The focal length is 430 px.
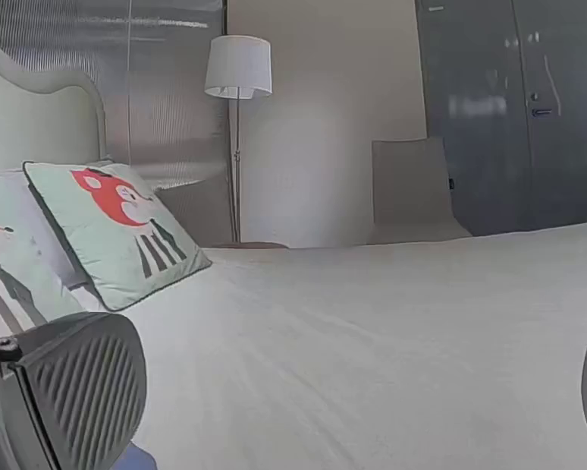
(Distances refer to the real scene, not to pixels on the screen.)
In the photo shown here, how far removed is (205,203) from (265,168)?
21.66 inches

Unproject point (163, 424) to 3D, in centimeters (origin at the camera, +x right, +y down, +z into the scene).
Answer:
(-16.0, 23.4, 49.3)

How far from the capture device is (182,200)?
92.64 inches

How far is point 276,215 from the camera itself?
299.2cm

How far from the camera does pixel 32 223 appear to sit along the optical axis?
0.931 m

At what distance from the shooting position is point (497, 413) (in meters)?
0.431

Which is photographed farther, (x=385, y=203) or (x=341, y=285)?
(x=385, y=203)

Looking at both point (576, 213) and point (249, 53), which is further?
point (576, 213)

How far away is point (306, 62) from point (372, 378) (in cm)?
260.7

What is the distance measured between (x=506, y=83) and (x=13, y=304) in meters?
2.920

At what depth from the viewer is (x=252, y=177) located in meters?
2.981

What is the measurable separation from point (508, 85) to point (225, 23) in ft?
6.865

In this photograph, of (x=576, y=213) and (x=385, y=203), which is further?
(x=576, y=213)

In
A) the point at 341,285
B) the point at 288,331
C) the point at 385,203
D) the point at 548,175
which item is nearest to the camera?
the point at 288,331

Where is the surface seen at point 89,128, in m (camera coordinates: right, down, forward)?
(-0.765, -0.347, 1.472)

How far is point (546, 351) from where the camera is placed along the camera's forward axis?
1.728 feet

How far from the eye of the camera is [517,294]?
75.7 centimetres

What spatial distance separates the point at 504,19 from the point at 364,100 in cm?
116.5

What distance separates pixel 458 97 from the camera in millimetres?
2625

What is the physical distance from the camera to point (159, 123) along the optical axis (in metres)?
2.115

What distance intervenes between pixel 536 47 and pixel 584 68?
402 mm

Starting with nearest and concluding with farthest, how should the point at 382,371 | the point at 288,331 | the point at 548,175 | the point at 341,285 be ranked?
the point at 382,371 → the point at 288,331 → the point at 341,285 → the point at 548,175

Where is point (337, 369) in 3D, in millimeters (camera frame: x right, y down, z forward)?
(57, 194, 606)
